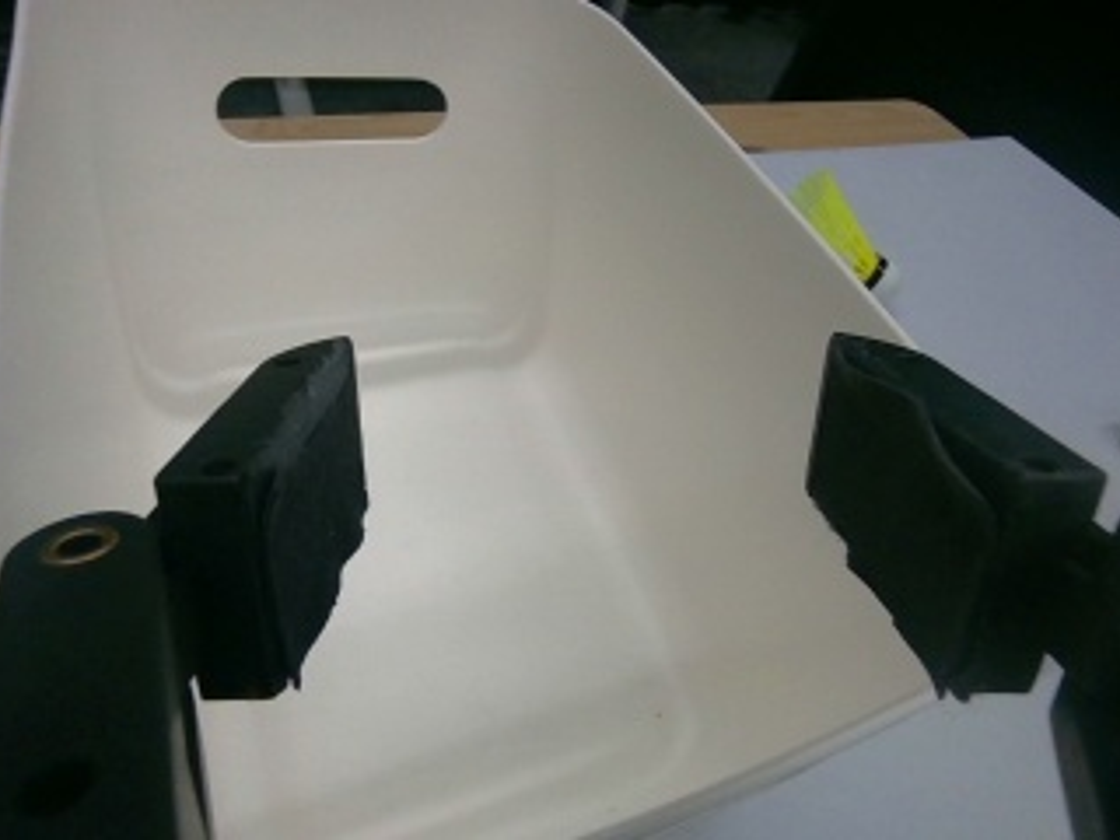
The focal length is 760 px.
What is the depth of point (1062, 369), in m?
0.44
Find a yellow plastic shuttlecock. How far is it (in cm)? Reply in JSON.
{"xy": [827, 197], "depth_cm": 40.8}
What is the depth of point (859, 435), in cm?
9.5
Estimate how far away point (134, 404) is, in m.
0.28
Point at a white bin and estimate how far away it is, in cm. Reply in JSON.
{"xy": [610, 645], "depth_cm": 26.8}
